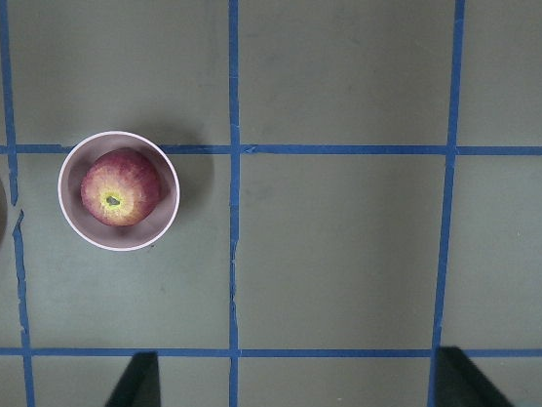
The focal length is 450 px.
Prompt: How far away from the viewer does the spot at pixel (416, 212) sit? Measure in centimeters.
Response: 51.3 cm.

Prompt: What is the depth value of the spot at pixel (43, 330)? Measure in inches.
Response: 20.8 in.

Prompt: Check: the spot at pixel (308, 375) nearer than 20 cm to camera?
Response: No.

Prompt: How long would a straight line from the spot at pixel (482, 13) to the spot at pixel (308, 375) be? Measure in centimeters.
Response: 44.7 cm.

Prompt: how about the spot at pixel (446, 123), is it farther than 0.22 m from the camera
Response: Yes.

